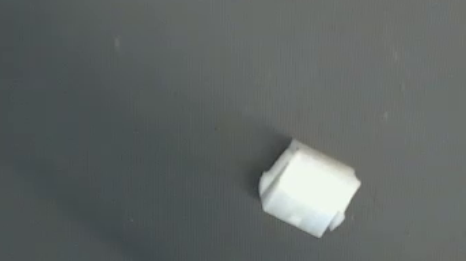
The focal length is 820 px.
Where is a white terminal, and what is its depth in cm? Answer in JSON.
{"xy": [307, 189], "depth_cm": 27.1}
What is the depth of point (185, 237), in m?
0.281
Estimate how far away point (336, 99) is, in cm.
27.3
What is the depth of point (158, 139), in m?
0.270
